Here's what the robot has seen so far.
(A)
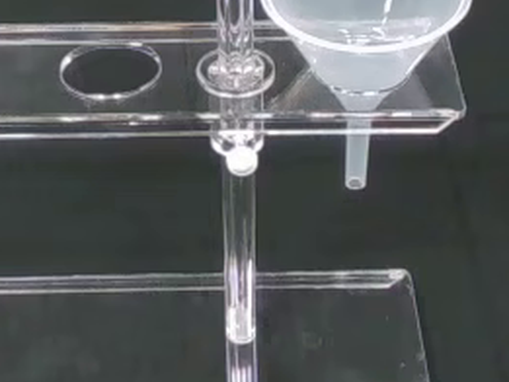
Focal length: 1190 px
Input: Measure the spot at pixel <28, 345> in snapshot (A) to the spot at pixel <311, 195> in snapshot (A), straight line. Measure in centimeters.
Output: 20.3 centimetres
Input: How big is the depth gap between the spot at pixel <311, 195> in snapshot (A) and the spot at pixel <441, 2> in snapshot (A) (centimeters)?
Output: 22.7 centimetres
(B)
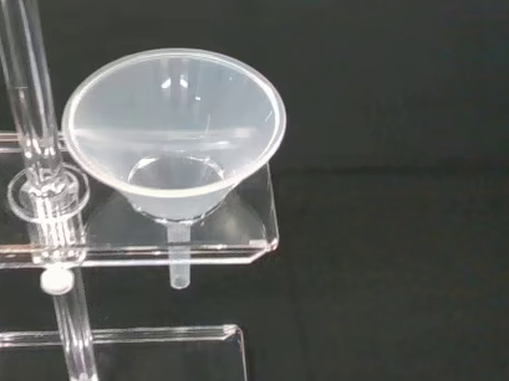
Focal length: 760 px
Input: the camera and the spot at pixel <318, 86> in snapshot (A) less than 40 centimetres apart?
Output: No
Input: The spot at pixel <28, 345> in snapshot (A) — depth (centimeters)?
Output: 65.3 centimetres
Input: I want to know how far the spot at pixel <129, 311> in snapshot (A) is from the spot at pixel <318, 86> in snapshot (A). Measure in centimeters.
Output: 21.2 centimetres
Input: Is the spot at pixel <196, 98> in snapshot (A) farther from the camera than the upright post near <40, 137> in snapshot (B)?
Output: Yes
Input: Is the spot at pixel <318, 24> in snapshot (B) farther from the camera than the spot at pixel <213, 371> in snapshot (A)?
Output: Yes
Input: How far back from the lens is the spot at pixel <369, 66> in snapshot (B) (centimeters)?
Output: 72.9 centimetres
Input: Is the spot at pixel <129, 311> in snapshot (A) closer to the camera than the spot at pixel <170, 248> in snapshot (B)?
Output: No
